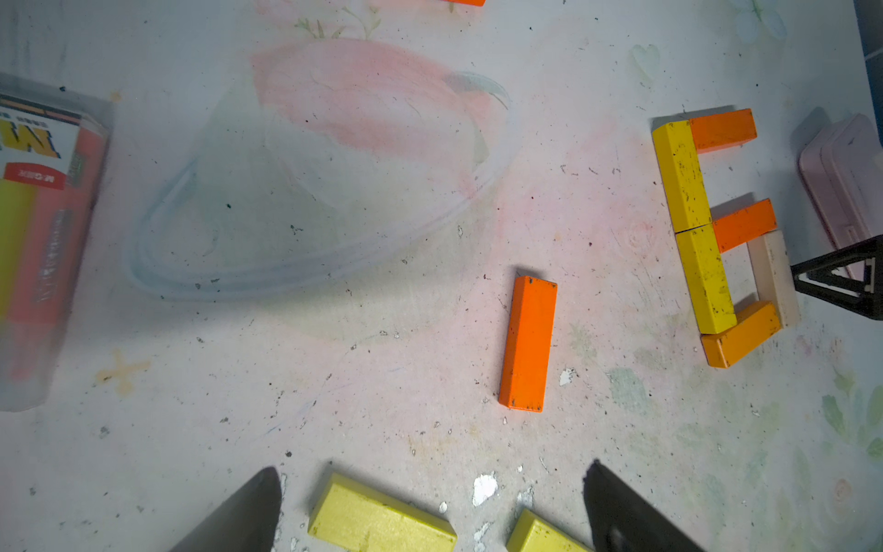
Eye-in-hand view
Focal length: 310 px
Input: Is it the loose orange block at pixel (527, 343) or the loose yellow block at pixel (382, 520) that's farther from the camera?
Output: The loose orange block
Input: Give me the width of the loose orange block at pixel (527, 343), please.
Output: ~3.2 cm
